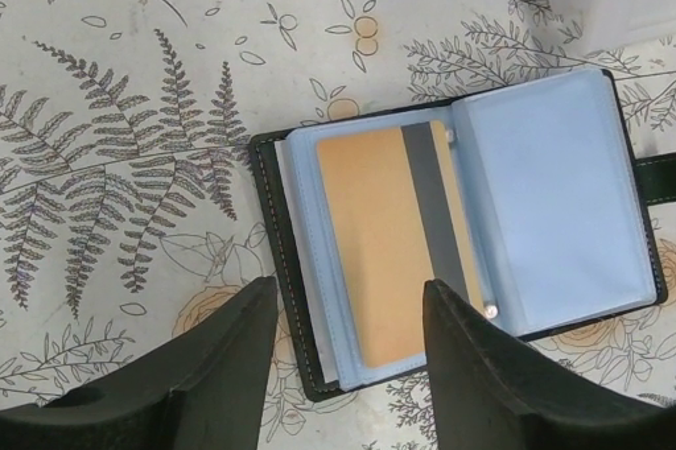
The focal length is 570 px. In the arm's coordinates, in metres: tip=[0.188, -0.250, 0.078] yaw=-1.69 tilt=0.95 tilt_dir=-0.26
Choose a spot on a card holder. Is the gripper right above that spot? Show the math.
Card holder: at (555, 214)
Spot straight below the gripper: (323, 281)
Gap right in the image: about 0.091 m
Gap up in the image: about 0.025 m
Image right, in the arm's axes = (cos(yaw), sin(yaw)) = (cos(-1.69), sin(-1.69)) = (-0.119, -0.993)
Image up, in the arm's axes = (-sin(yaw), cos(yaw)) = (0.993, -0.119)
Move = gap right * image right + gap up * image up = 0.091 * (-0.119, -0.993) + 0.025 * (0.993, -0.119) = (0.014, -0.093) m
New position = tip + move = (0.188, -0.250) + (0.014, -0.093) = (0.202, -0.343) m
Distance to move = sqrt(0.014^2 + (-0.093)^2) = 0.094 m
Lined up (within 0.02 m)? 0.094 >= 0.02, so no
